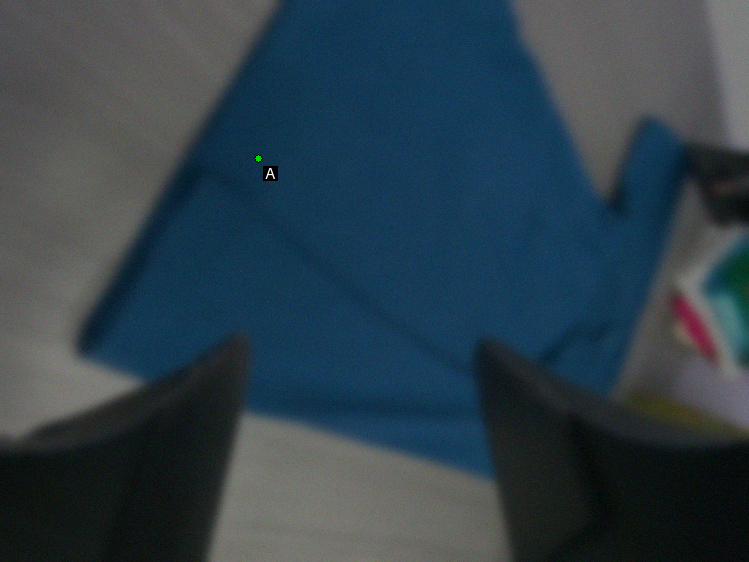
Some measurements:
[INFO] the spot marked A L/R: Left
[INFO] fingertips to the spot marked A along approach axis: 13.1 cm
